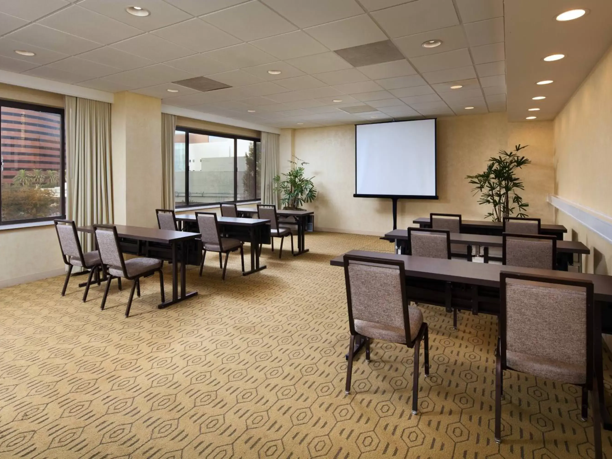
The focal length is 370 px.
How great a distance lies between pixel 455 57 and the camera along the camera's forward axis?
14.2 ft

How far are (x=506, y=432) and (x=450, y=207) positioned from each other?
22.8 feet

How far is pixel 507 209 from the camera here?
7.19 m

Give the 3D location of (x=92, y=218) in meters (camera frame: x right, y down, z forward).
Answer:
(-3.39, -0.17, 5.89)

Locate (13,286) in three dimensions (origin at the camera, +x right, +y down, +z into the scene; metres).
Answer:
(-3.99, 0.77, 5.06)

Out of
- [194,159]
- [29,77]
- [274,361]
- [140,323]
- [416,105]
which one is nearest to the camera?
[274,361]

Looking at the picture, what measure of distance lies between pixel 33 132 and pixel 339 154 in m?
6.66

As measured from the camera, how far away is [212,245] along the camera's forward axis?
5551 millimetres

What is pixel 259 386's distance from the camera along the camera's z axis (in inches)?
103

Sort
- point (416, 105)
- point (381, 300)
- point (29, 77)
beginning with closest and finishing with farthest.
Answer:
point (381, 300) < point (29, 77) < point (416, 105)

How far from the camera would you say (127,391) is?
2.55 m

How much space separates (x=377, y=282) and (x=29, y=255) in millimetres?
5281

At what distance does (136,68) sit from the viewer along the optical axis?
4.73 m

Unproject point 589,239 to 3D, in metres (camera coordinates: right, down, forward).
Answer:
(3.01, 0.11, 3.96)

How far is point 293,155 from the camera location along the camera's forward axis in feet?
34.4

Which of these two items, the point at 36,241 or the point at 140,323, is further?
the point at 36,241

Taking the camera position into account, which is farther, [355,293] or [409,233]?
[409,233]

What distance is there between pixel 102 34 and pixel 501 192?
7.59 metres

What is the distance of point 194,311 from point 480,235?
144 inches

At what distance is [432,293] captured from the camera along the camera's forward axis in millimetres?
2780

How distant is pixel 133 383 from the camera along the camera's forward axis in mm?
2663

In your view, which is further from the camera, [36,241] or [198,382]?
[36,241]

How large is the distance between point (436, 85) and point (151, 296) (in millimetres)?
4991
